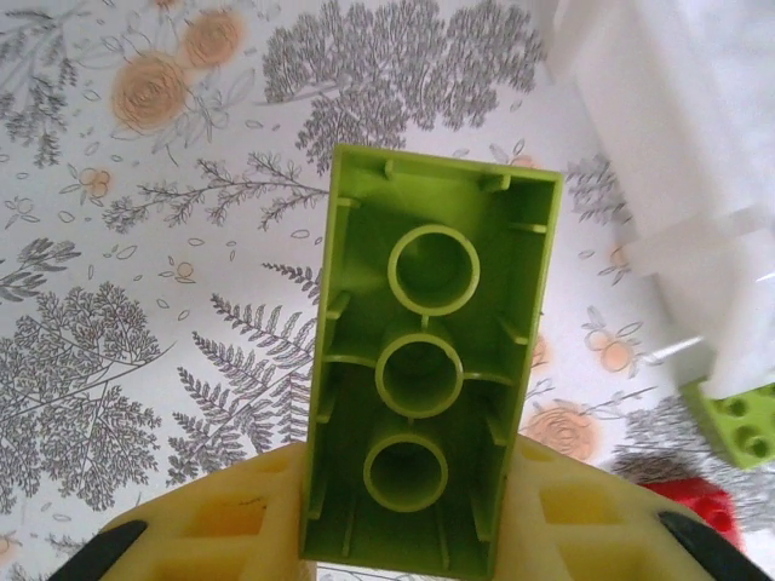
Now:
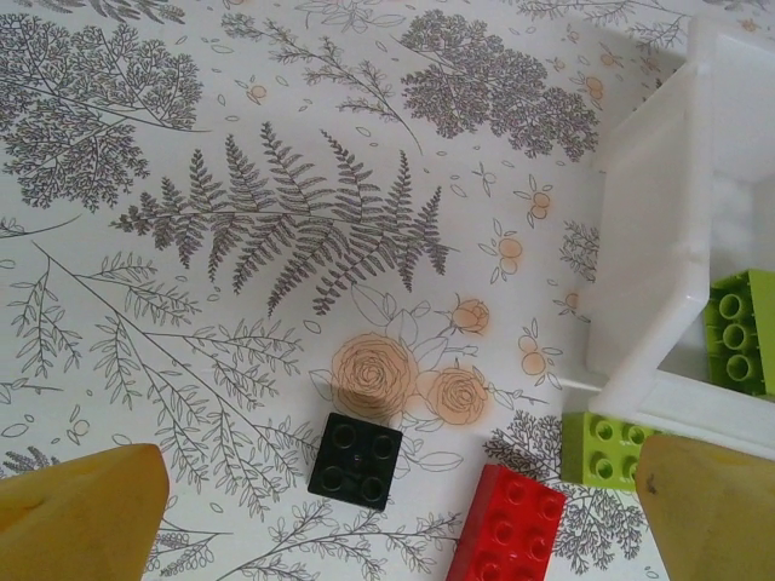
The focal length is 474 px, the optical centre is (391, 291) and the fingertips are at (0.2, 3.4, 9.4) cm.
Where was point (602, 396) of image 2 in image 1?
[715, 381]
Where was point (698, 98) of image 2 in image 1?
out of view
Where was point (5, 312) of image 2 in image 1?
out of view
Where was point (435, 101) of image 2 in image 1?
[343, 141]
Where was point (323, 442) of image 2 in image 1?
out of view
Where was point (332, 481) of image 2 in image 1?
out of view
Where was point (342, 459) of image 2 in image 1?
out of view
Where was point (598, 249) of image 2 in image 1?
[616, 176]
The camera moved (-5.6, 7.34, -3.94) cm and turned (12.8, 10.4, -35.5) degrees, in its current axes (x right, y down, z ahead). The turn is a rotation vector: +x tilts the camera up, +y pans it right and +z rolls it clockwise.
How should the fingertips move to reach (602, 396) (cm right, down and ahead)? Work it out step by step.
Same point in image 1: (715, 381)
Lens distortion: small
With the camera's turn undone = (715, 381) rotated by (-12.8, -10.4, 35.5) degrees = (491, 633)
Shift in y = 633 - 396 = 237 px
Pixels from centre = 633 - 291 = 342 px
Depth = (focal length * move down - pixels from centre * move ahead) / shift = (474 * 7.34 - 342 * (-3.94)) / 237 = (3479.16 - (-1347.48)) / 237 = 4826.64 / 237 = 20.4 cm
Right of the camera = (x - centre x) * depth / focal length = (602 - 391) * 20.4 / 474 = 9.1 cm
Down from the camera = (y - centre y) * depth / focal length = (396 - 291) * 20.4 / 474 = 4.5 cm
Offset = (right, down, depth) - fingertips = (9.1, 4.5, 20.4) - (0.2, 3.4, 9.4) = (8.9, 1.1, 11.0) cm
Between the fingers? no
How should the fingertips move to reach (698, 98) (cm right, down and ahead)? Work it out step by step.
Same point in image 1: out of view, so can't triangulate
Depth: about 19.9 cm
Right of the camera: about 13.1 cm
Down from the camera: about -8.2 cm
Offset = (right, down, depth) - fingertips = (13.1, -8.2, 19.9) - (0.2, 3.4, 9.4) = (12.9, -11.6, 10.5) cm
Between the fingers? no
